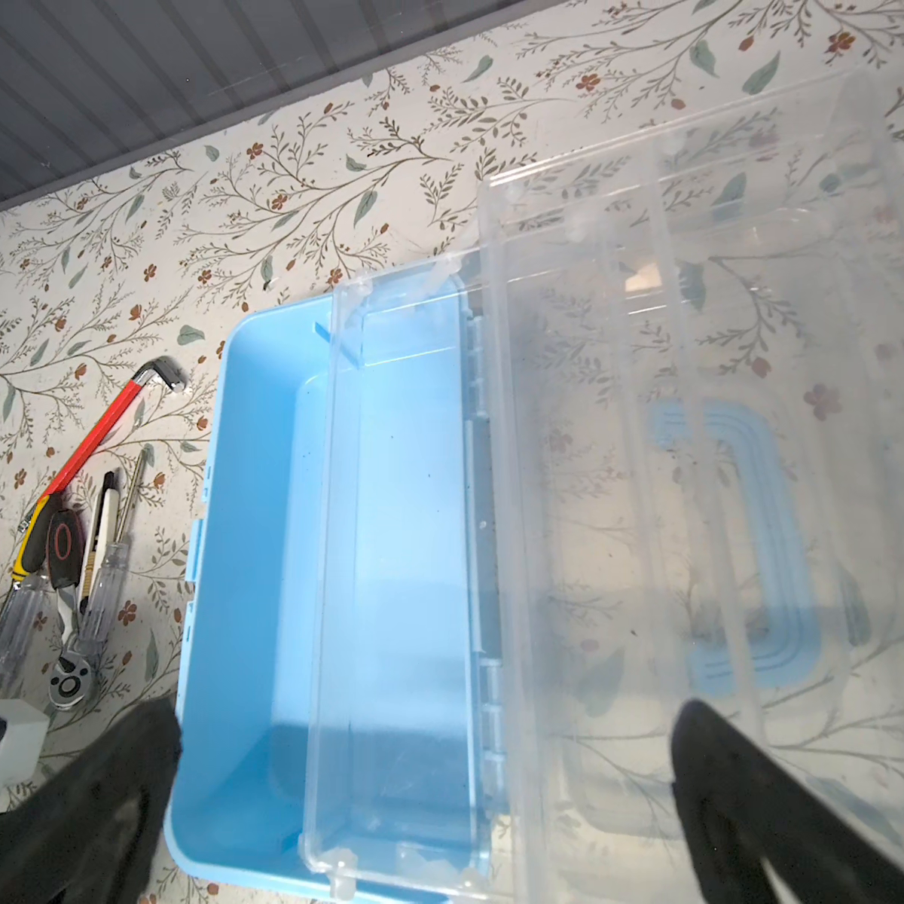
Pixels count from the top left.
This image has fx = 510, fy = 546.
How far do I shift left or right to line up with the shiny ratchet near (66, 684)?
[1] right 24.1 centimetres
[2] left 24.1 centimetres
[2]
Is the shiny ratchet near (66, 684) beyond where the jaws end up after a 30 centimetres advance along their pointing direction?
[1] Yes
[2] No
[2]
